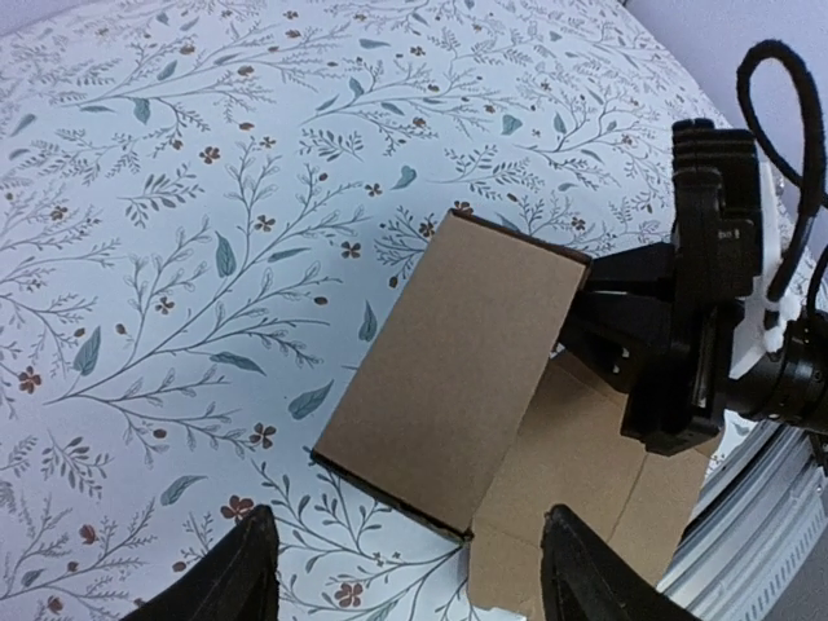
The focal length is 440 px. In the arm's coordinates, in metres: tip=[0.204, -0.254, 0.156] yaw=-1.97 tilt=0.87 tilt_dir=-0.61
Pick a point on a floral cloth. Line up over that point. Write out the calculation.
Floral cloth: at (194, 194)
Spot straight below the gripper: (345, 504)
Offset right in the image ≈ -0.122 m
Offset up in the image ≈ 0.196 m
Image right, in the arm's axes = (cos(yaw), sin(yaw)) = (cos(-1.97), sin(-1.97)) = (-0.389, -0.921)
Image up, in the arm's axes = (-sin(yaw), cos(yaw)) = (0.921, -0.389)
Move = offset right × image right + offset up × image up = -0.122 × (-0.389, -0.921) + 0.196 × (0.921, -0.389) = (0.228, 0.036) m
New position = tip + move = (0.204, -0.254) + (0.228, 0.036) = (0.432, -0.218) m
Length of the move = √(0.228² + 0.036²) = 0.231 m
Lined up before moving (within 0.02 m)? 0.231 ≥ 0.02, so no
